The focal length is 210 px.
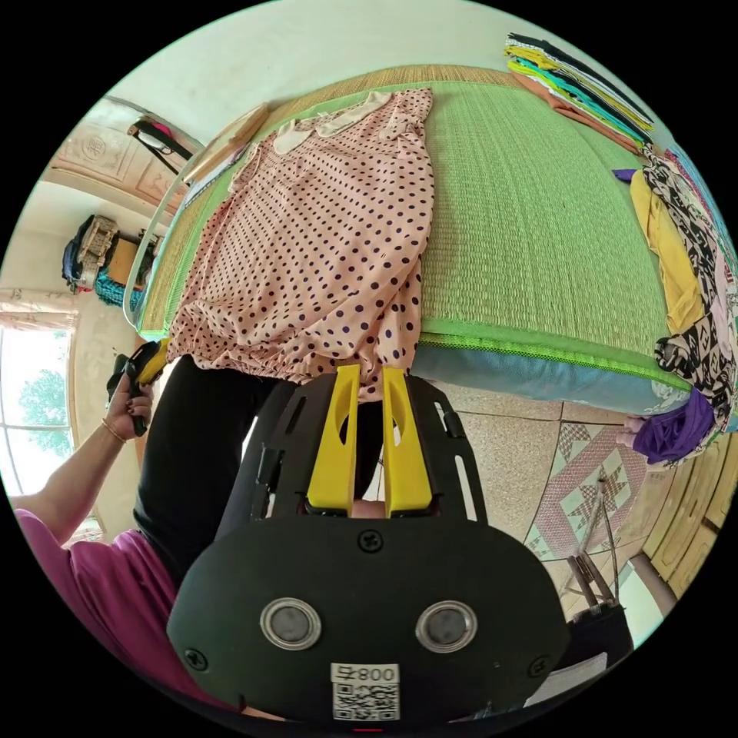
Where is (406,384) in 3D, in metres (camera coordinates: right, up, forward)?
(0.019, -0.005, 0.104)

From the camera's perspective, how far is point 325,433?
0.079 m

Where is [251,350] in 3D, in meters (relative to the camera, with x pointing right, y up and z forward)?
(-0.157, 0.033, 0.264)

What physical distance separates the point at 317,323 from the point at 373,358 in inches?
2.67

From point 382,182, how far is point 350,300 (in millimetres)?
197

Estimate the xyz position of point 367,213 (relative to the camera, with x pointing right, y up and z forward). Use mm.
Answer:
(0, 200, 222)

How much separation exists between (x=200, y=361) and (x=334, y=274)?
26.5cm

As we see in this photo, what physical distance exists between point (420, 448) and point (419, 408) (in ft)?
0.066

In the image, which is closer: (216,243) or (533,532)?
(216,243)

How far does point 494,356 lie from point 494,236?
0.438 ft

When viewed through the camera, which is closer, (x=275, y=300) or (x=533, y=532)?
(x=275, y=300)

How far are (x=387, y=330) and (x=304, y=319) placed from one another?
9.4 cm

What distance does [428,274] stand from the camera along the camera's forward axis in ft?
0.655

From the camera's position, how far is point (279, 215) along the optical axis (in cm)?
29.8

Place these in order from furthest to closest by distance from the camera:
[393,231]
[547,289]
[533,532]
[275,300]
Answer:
[533,532], [275,300], [393,231], [547,289]

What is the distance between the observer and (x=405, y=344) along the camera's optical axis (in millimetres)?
188

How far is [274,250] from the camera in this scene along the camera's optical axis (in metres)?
0.285

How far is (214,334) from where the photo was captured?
30.7 cm

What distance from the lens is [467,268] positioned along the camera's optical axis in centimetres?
18.8

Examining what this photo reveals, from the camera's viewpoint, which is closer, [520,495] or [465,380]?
[465,380]

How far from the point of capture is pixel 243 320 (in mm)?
263

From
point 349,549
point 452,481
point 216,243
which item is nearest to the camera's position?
point 349,549

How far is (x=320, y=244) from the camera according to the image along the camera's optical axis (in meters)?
0.251
